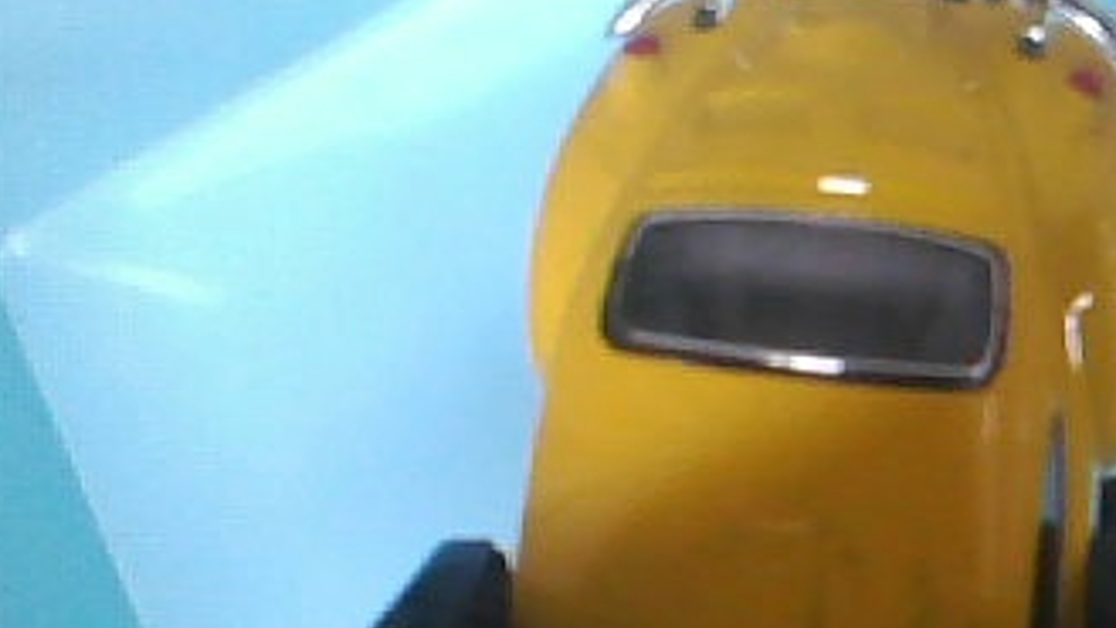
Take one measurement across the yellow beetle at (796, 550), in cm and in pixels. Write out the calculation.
Real size ~ 3.6 cm
Opposite edges: (523, 532), (1088, 571)
Size in pixels = sqrt((1088 - 523)**2 + (571 - 532)**2) = 566 px
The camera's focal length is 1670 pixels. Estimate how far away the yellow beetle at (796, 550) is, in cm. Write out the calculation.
Distance = focal length * real size / size in pixels = 1670 * 3.6 / 566 = 10.6 cm
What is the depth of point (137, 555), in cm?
31.4
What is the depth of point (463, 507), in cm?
30.6
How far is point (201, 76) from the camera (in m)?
0.312
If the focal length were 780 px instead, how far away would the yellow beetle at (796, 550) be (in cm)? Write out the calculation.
Distance = focal length * real size / size in pixels = 780 * 3.6 / 566 = 5.0 cm
